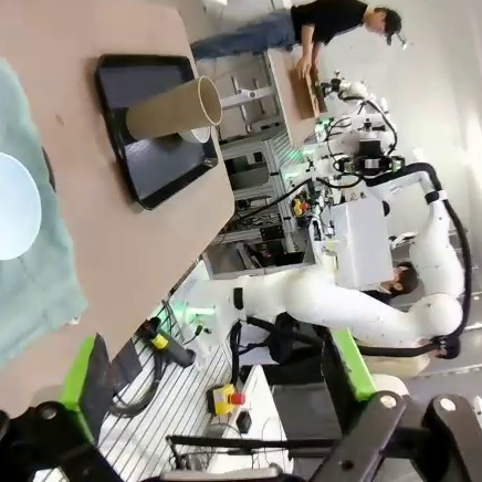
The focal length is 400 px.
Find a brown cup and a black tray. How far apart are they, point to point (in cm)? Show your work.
Brown cup: at (190, 105), depth ≈ 62.9 cm
Black tray: at (160, 166), depth ≈ 79.1 cm
Gap in the image plane ≈ 11.1 cm
Depth gap = 79.1 - 62.9 = 16.2 cm
Total distance = √(gap in the image plane² + depth gap²) = √(11.1² + 16.2²) = 19.6 cm
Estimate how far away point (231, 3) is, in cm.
348.1
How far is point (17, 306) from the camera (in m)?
0.408
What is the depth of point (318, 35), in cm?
249.6
